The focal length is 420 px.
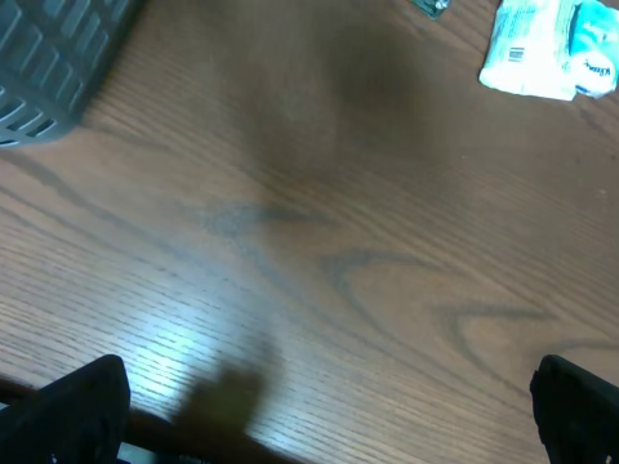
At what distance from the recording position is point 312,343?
33.4cm

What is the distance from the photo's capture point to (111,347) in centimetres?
30.9

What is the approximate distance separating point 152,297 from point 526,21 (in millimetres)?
381

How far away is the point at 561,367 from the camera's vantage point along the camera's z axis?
8.3 centimetres

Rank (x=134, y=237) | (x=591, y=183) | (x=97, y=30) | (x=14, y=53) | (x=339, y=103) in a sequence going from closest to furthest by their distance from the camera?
(x=14, y=53) < (x=97, y=30) < (x=134, y=237) < (x=339, y=103) < (x=591, y=183)

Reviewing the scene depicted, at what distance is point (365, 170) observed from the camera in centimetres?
34.8

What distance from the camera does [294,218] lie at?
1.102 feet

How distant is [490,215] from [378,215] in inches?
4.14

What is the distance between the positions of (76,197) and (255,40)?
0.599 ft

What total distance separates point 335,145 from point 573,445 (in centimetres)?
29.0

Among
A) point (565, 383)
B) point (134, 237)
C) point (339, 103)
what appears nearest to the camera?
point (565, 383)

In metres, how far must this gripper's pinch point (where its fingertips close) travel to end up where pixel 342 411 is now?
0.266

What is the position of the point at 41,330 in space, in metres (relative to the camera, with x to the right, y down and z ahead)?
(-0.190, 0.070, 0.302)

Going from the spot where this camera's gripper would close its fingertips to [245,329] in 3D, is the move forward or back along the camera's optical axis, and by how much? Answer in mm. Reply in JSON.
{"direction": "forward", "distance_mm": 231}

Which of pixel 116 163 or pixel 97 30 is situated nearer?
pixel 97 30

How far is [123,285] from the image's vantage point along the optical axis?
0.313m

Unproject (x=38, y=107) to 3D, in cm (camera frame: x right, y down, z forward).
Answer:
(-15.4, -7.1, 24.2)

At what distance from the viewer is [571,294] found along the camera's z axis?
376 millimetres

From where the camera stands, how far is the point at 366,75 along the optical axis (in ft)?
1.154

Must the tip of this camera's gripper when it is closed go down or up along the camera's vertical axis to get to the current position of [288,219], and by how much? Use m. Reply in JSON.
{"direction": "up", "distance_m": 0.044}

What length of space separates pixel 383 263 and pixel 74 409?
0.948 ft

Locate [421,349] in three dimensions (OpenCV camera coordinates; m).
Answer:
(0.094, 0.100, 0.349)

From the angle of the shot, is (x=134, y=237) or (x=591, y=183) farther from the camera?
(x=591, y=183)

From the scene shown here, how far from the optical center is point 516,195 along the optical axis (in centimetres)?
37.1

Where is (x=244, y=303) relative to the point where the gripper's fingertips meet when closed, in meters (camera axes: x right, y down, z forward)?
(-0.053, 0.021, 0.231)

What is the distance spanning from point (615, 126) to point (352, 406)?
0.363m
